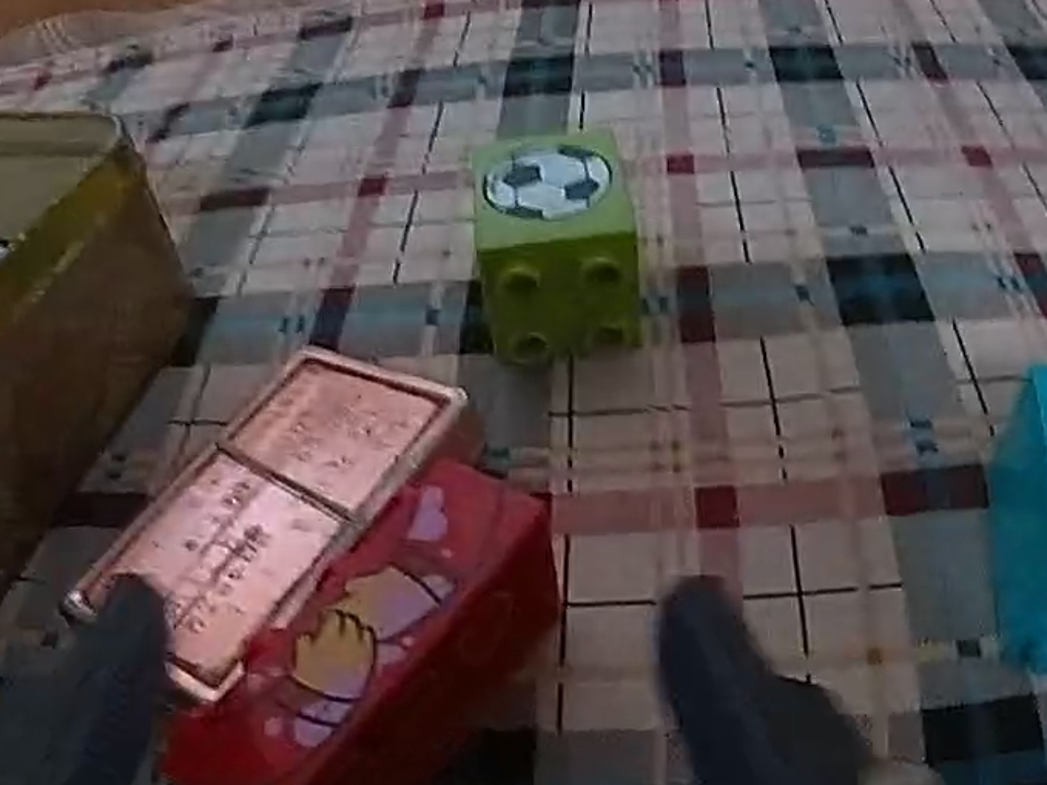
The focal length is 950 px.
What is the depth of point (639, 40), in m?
0.290
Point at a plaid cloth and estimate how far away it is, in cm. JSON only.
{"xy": [916, 178], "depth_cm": 21.6}
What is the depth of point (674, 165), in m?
0.239
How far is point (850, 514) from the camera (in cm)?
15.4
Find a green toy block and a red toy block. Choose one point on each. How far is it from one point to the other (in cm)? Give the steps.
Green toy block: pixel (555, 225), depth ~ 18.0 cm
Red toy block: pixel (350, 707), depth ~ 11.5 cm
Difference across the image ~ 7.8 cm
Depth difference = 18.0 - 11.5 = 6.5 cm
Distance = sqrt(difference across the image**2 + depth difference**2) = sqrt(7.8**2 + 6.5**2) = 10.2 cm
